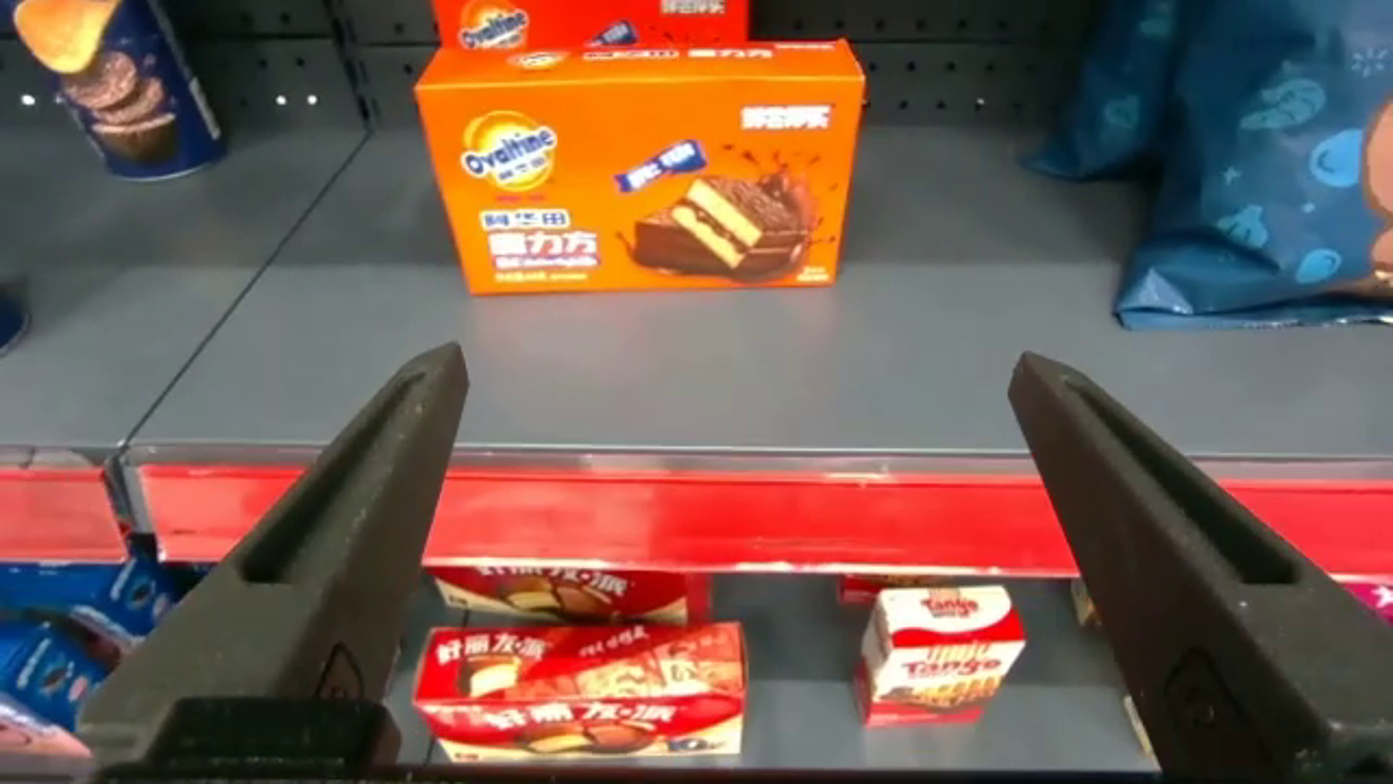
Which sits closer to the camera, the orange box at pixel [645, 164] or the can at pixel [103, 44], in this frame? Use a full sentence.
Between the orange box at pixel [645, 164] and the can at pixel [103, 44], the one more in the foreground is the orange box.
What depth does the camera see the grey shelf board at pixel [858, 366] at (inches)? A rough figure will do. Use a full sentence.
The estimated depth of the grey shelf board at pixel [858, 366] from the camera is 11 in.
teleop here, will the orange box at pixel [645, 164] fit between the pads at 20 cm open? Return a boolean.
true
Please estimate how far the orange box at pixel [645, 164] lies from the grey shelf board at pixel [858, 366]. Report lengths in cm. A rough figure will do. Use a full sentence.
The straight-line distance between the orange box at pixel [645, 164] and the grey shelf board at pixel [858, 366] is 12 cm.
